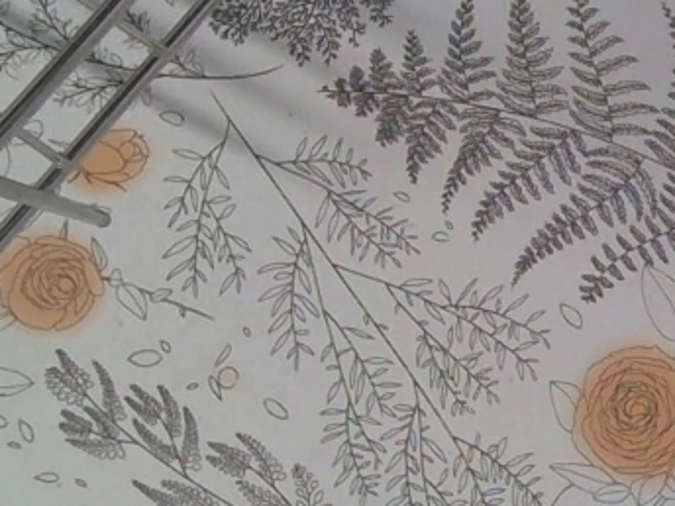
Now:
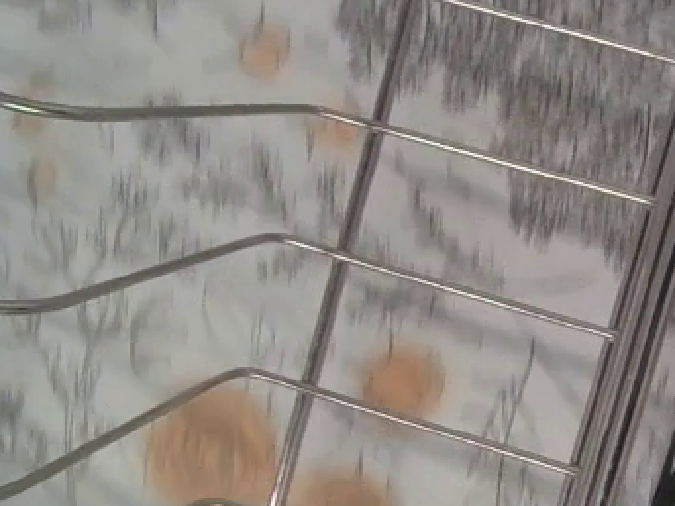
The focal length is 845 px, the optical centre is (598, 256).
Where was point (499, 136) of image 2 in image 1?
out of view
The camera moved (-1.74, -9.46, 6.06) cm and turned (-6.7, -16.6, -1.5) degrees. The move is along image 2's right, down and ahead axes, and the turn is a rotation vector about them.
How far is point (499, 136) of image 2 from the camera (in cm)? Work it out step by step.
Match in image 1: out of view, so can't triangulate
Depth: about 20.8 cm
